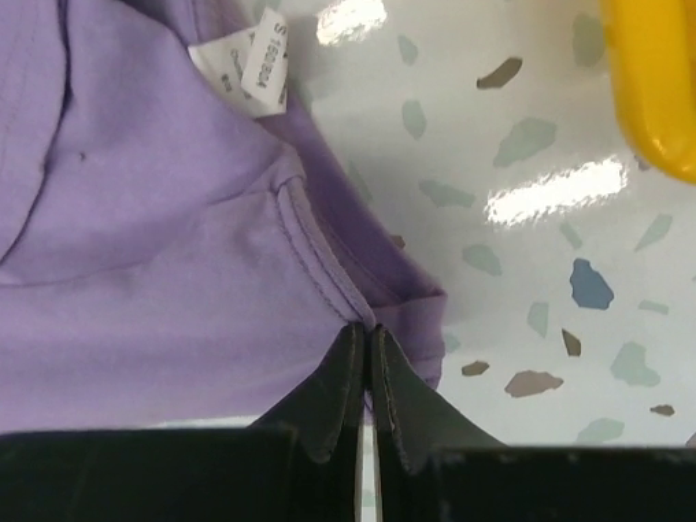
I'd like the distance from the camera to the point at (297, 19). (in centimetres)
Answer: about 16.3 cm
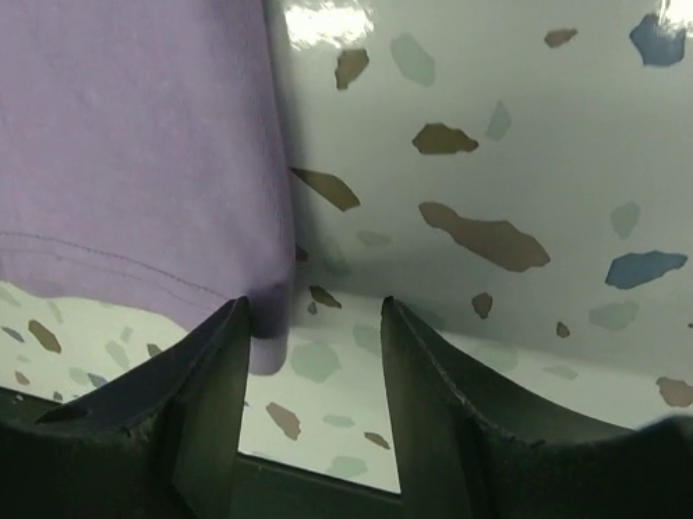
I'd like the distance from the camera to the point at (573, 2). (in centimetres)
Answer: about 9.4 cm
